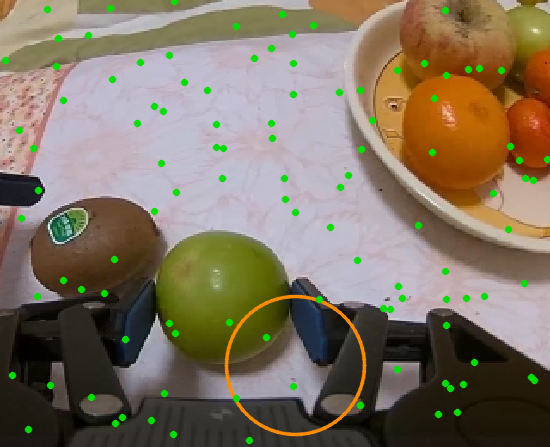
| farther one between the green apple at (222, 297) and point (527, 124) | point (527, 124) |
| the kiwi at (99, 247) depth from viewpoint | 6.8 inches |
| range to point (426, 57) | 8.1 inches |
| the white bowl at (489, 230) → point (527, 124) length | 3.0 inches |
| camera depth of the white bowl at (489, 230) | 6.4 inches |
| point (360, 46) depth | 8.8 inches |
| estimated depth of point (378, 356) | 3.1 inches |
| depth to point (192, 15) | 23.8 inches |
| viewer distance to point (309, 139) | 9.3 inches |
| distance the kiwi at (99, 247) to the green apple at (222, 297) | 3.1 inches |
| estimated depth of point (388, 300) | 7.4 inches |
